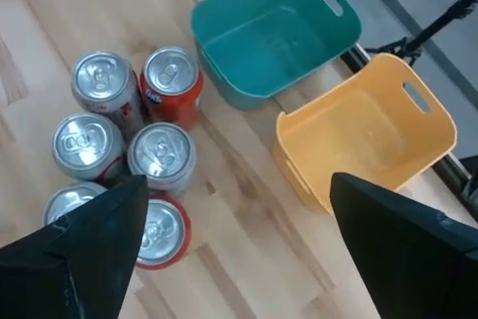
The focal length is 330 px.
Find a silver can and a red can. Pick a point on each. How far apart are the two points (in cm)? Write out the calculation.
Silver can: pixel (161, 152), depth: about 30.2 cm
Red can: pixel (170, 82), depth: about 32.3 cm
Difference in the image plane: about 6.8 cm
Depth difference = 32.3 - 30.2 = 2.1 cm
Straight-line distance = sqrt(difference in the image plane^2 + depth difference^2) = sqrt(6.8^2 + 2.1^2) = 7.1 cm
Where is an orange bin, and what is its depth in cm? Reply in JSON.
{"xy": [374, 131], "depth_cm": 46.1}
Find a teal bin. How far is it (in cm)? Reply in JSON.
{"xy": [275, 25], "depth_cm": 49.8}
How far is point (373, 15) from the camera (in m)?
1.59
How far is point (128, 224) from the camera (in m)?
0.09
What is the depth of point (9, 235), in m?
0.38
